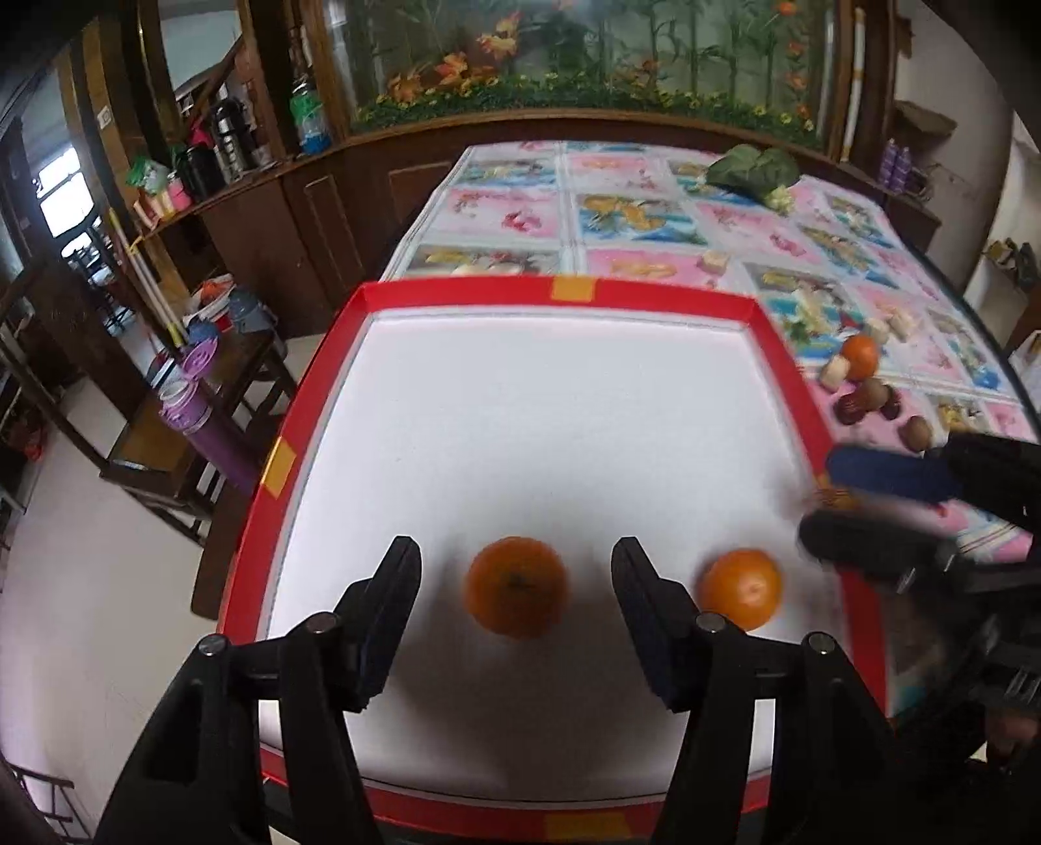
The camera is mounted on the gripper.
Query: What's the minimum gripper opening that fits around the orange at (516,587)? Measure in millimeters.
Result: I'd say 34 mm.
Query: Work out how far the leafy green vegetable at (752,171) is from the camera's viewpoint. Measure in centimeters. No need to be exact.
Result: About 37 cm.
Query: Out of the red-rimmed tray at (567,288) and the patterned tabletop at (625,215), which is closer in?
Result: The red-rimmed tray is closer to the camera.
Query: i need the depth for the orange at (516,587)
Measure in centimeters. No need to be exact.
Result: 12 cm or so.
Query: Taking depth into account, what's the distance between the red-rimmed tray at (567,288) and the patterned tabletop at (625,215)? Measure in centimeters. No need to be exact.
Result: It's about 21 cm.
